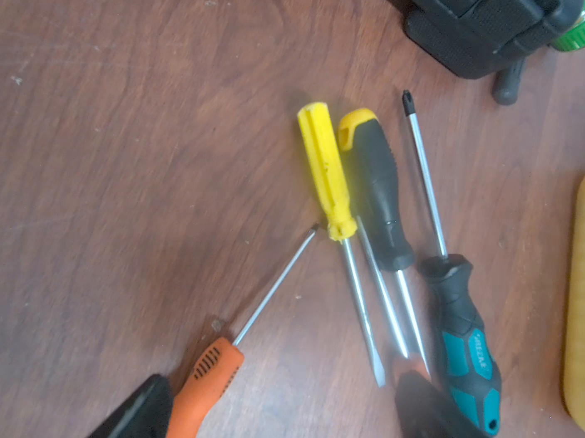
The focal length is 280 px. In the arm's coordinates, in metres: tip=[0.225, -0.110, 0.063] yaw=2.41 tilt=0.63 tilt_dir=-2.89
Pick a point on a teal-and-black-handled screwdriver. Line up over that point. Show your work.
Teal-and-black-handled screwdriver: pixel (468, 375)
Going straight down, the gripper lands at: (248, 328)
Error right in the picture ≈ 0.128 m
Error up in the picture ≈ -0.034 m
Picture right, in the arm's axes = (cos(yaw), sin(yaw)) = (cos(2.41), sin(2.41)) = (-0.744, 0.668)
Picture up, in the arm's axes = (-sin(yaw), cos(yaw)) = (-0.668, -0.744)
Move = error right · picture right + error up · picture up = 0.128 · (-0.744, 0.668) + (-0.034) · (-0.668, -0.744) = (-0.073, 0.111) m
New position = tip + move = (0.225, -0.110) + (-0.073, 0.111) = (0.152, 0.001) m
Length of the move = √((-0.073)² + 0.111²) = 0.133 m
Already lined up (within 0.02 m)? 0.133 ≥ 0.02, so no
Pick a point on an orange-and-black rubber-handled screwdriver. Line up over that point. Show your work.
Orange-and-black rubber-handled screwdriver: pixel (219, 363)
Going straight down, the gripper lands at: (248, 328)
Error right in the picture ≈ -0.017 m
Error up in the picture ≈ -0.009 m
Picture right, in the arm's axes = (cos(yaw), sin(yaw)) = (cos(2.41), sin(2.41)) = (-0.744, 0.668)
Picture up, in the arm's axes = (-sin(yaw), cos(yaw)) = (-0.668, -0.744)
Move = error right · picture right + error up · picture up = -0.017 · (-0.744, 0.668) + (-0.009) · (-0.668, -0.744) = (0.019, -0.005) m
New position = tip + move = (0.225, -0.110) + (0.019, -0.005) = (0.244, -0.115) m
Length of the move = √(0.019² + (-0.005)²) = 0.01965 m
Already lined up (within 0.02 m)? 0.01965 < 0.02, so yes
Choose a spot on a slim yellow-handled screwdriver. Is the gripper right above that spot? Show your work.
Slim yellow-handled screwdriver: pixel (313, 116)
Going straight down, the gripper lands at: (248, 328)
Error right in the picture ≈ 0.027 m
Error up in the picture ≈ 0.103 m
Picture right, in the arm's axes = (cos(yaw), sin(yaw)) = (cos(2.41), sin(2.41)) = (-0.744, 0.668)
Picture up, in the arm's axes = (-sin(yaw), cos(yaw)) = (-0.668, -0.744)
Move = error right · picture right + error up · picture up = 0.027 · (-0.744, 0.668) + 0.103 · (-0.668, -0.744) = (-0.089, -0.059) m
New position = tip + move = (0.225, -0.110) + (-0.089, -0.059) = (0.136, -0.169) m
Length of the move = √((-0.089)² + (-0.059)²) = 0.107 m
Lined up (within 0.02 m)? 0.107 ≥ 0.02, so no
